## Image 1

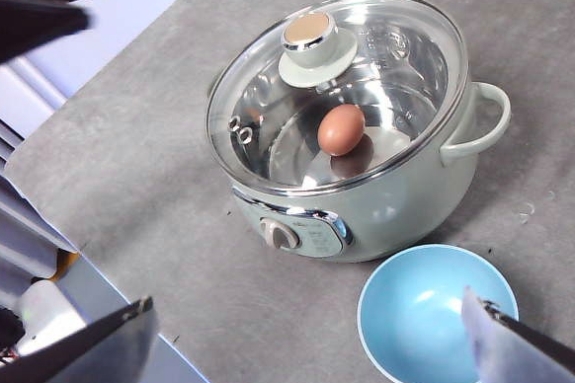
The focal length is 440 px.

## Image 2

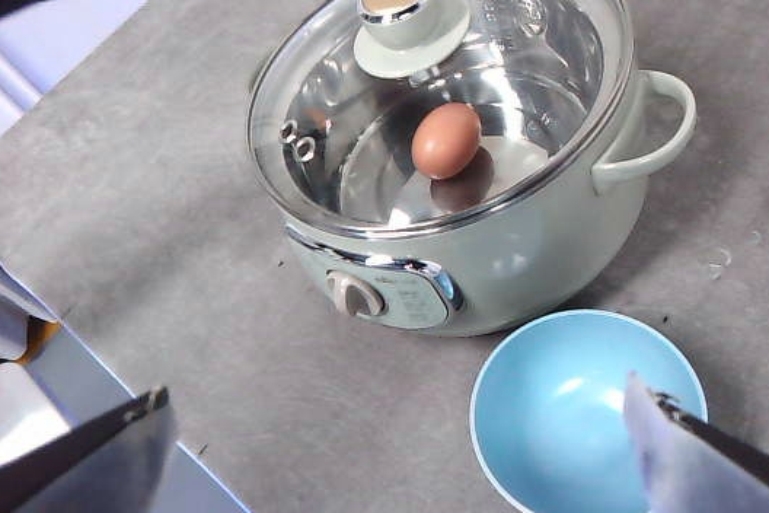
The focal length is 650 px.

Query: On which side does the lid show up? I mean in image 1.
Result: right
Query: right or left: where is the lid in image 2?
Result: right
